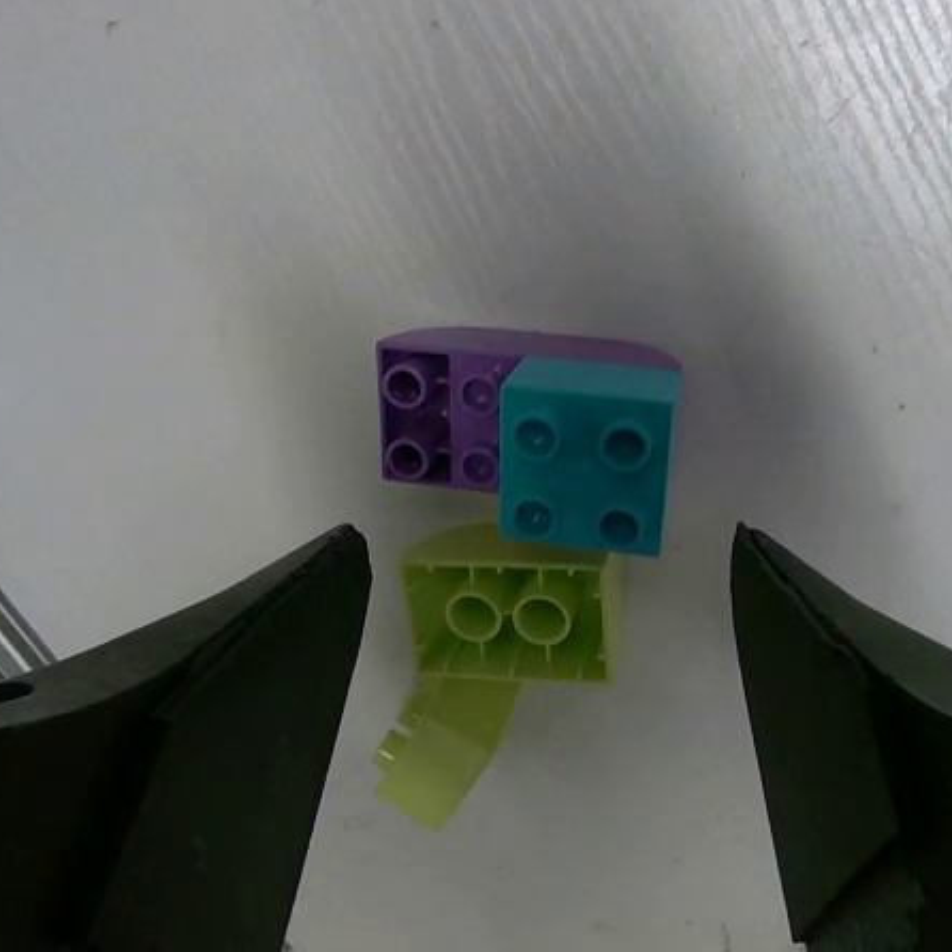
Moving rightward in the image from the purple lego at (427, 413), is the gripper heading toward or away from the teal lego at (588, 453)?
Toward
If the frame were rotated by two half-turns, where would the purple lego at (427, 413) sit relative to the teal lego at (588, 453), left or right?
Left
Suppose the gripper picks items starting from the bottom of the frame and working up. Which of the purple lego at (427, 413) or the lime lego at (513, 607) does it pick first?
The lime lego
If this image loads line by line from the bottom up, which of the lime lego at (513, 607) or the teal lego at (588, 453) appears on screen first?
The lime lego
